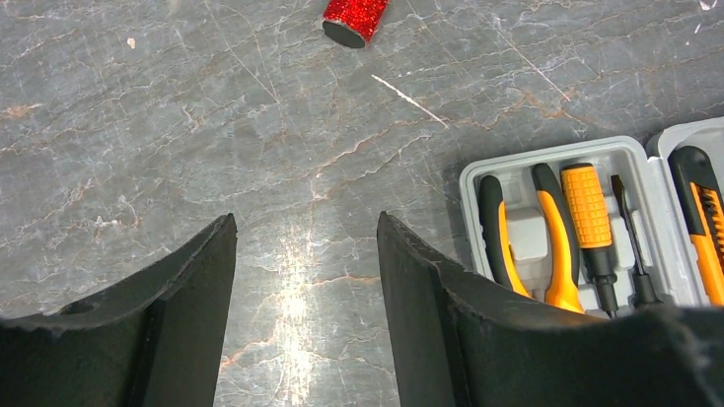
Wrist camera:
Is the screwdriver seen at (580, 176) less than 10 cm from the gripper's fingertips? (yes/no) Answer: No.
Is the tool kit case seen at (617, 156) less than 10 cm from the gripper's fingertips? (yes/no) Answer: No.
